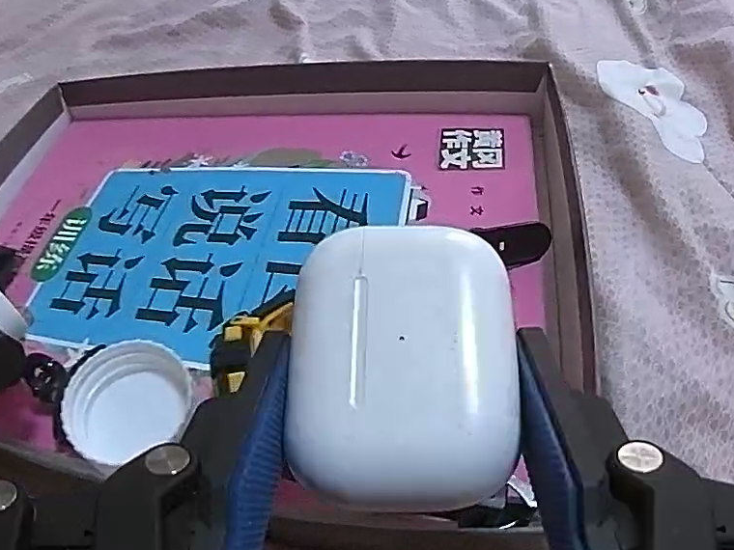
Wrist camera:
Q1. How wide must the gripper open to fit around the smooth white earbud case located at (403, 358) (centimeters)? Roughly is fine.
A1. 4

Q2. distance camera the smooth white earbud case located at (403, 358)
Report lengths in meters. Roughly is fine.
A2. 0.10

